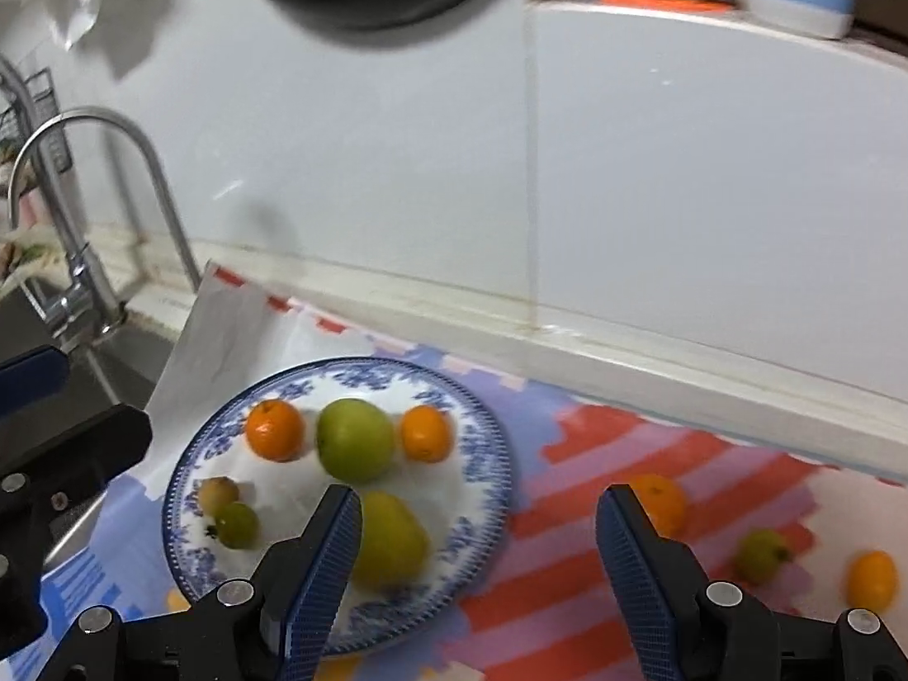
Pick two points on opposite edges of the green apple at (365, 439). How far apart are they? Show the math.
Actual size ≈ 4.5 cm
Endpoints: (317, 449), (396, 433)
Size in the image = sqrt((396 - 317)^2 + (449 - 433)^2) = 81 px
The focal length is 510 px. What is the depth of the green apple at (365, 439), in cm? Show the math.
Distance from the camera = focal length * actual size / size in the image = 510 * 4.5 / 81 = 28.3 cm
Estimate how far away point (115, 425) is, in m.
0.104
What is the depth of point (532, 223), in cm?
28.1
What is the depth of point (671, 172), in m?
0.226
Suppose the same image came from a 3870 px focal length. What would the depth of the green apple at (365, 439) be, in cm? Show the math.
Distance from the camera = focal length * actual size / size in the image = 3870 * 4.5 / 81 = 215.0 cm
